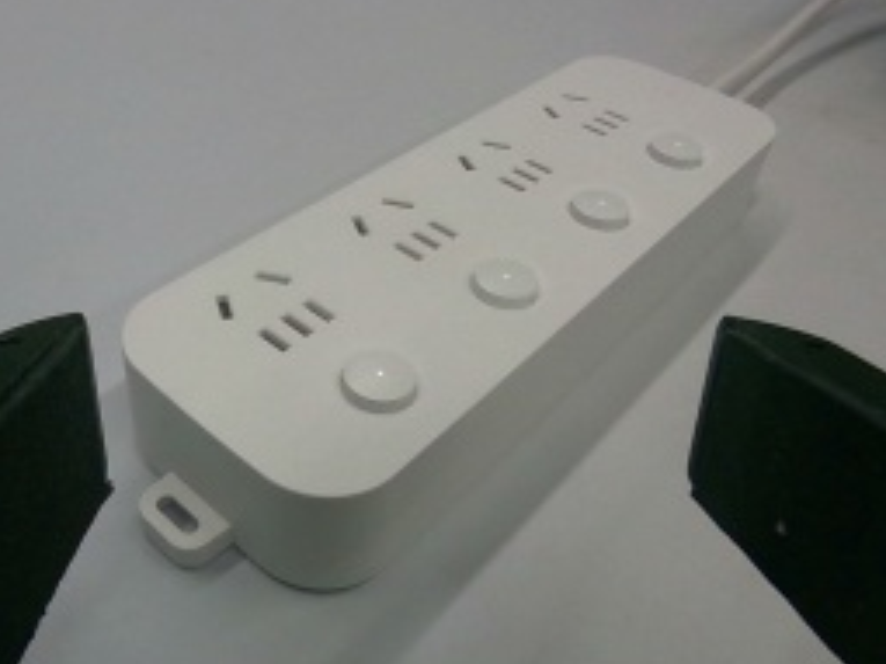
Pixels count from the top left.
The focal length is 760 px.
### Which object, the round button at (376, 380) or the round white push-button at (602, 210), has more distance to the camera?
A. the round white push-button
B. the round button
A

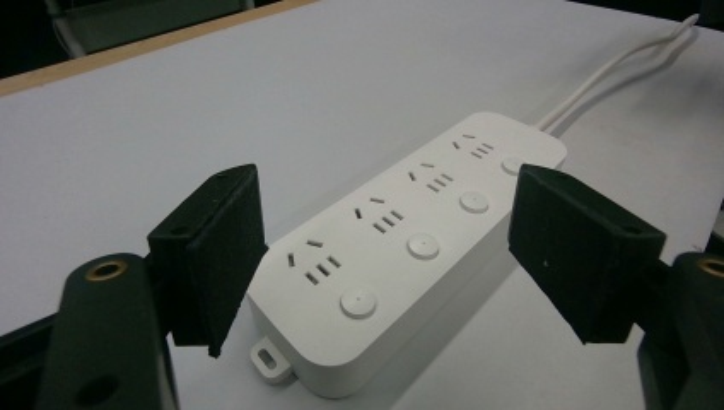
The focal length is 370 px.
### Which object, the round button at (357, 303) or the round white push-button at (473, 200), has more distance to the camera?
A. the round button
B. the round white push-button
B

